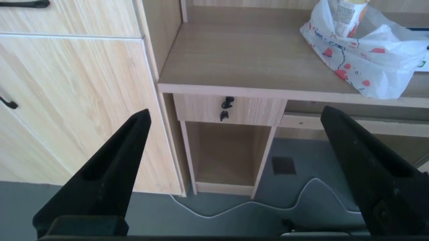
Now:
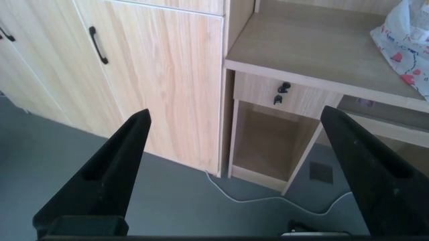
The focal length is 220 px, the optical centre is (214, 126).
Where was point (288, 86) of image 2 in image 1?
[231, 99]
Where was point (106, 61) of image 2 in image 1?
[14, 105]
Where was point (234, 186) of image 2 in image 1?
[202, 202]
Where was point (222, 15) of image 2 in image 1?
[141, 37]
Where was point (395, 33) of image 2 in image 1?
[321, 30]
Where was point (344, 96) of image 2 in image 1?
[288, 101]
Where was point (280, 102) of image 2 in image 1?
[227, 117]
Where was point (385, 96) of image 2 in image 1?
[325, 95]
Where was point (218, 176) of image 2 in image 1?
[184, 195]
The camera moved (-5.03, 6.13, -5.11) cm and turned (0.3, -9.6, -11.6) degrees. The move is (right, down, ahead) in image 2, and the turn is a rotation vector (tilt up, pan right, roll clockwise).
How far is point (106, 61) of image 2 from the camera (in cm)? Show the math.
In image 1: (14, 105)
Lens distortion: small
With the camera's turn undone = (14, 105) rotated by (-0.3, 9.6, 11.6) degrees = (80, 77)
Parallax in x = 80 − 106 = -26 px
Pixels from centre = 80 − 214 = -134 px
Depth = (focal length × move right − pixels from centre × move ahead) / parallax = (220 × (-5.03) − (-134) × (-5.11)) / (-26) = (-1106.6 − 684.74) / (-26) = -1791.34 / (-26) = 68.9 cm
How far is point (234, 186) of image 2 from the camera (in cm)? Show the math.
In image 1: (202, 202)
Lens distortion: small
With the camera's turn undone = (202, 202) rotated by (-0.3, 9.6, 11.6) degrees = (223, 203)
Parallax in y = 203 − 186 = 17 px
Pixels from centre = 203 − 126 = 77 px
Depth = (focal length × move down − pixels from centre × move ahead) / parallax = (220 × 6.13 − 77 × (-5.11)) / 17 = (1348.6 − (-393.47)) / 17 = 1742.07 / 17 = 102.5 cm
